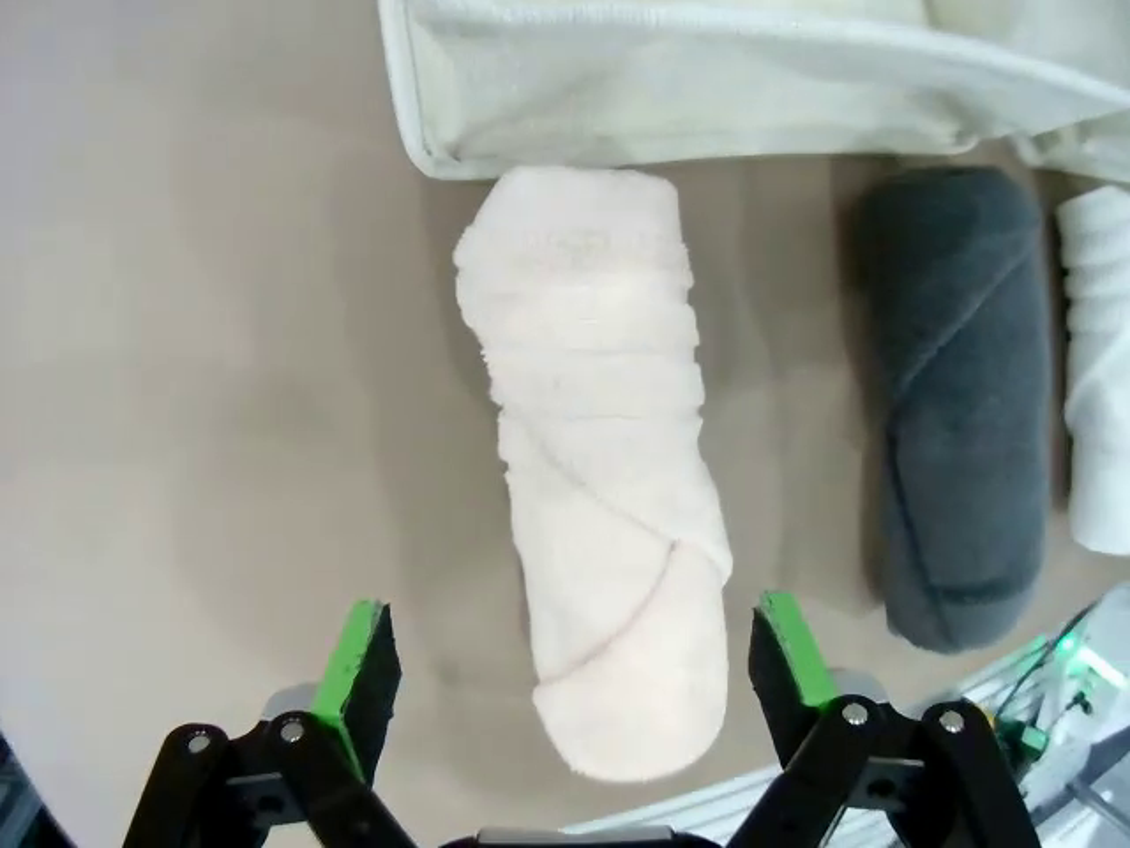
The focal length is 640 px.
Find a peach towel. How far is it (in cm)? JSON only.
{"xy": [592, 511], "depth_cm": 18.7}
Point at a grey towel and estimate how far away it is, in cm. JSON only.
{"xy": [954, 400], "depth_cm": 22.1}
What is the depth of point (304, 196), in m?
0.216
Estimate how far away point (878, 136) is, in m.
0.239
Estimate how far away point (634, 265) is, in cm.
17.8
